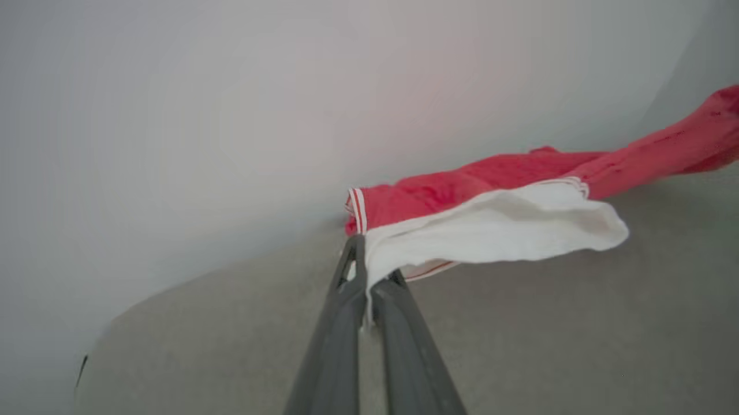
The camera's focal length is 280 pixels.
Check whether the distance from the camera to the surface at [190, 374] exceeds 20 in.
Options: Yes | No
No
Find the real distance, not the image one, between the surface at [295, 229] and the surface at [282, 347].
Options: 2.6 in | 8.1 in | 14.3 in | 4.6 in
8.1 in
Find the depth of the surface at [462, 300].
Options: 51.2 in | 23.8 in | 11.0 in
11.0 in
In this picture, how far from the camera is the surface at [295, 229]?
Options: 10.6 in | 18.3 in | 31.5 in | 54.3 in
18.3 in
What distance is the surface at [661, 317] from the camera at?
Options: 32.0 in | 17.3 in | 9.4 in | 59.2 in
9.4 in
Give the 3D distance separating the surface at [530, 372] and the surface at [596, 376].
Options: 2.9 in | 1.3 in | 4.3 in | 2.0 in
2.0 in
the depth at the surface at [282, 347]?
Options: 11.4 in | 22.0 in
11.4 in
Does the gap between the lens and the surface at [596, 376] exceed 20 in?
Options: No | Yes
No
